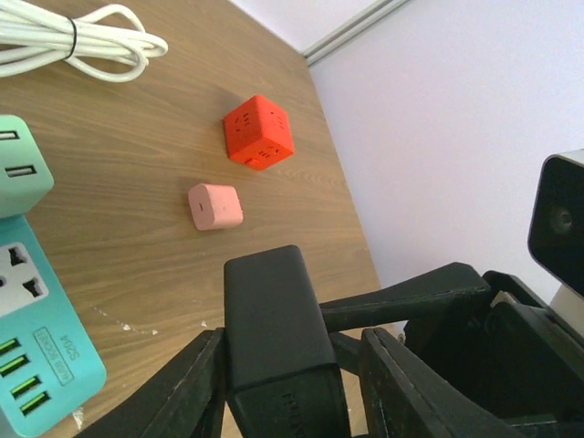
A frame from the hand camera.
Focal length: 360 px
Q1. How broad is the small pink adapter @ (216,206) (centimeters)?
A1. Close to 5.1 centimeters.

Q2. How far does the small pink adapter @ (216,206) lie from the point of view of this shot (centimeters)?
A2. Estimated at 33.8 centimeters.

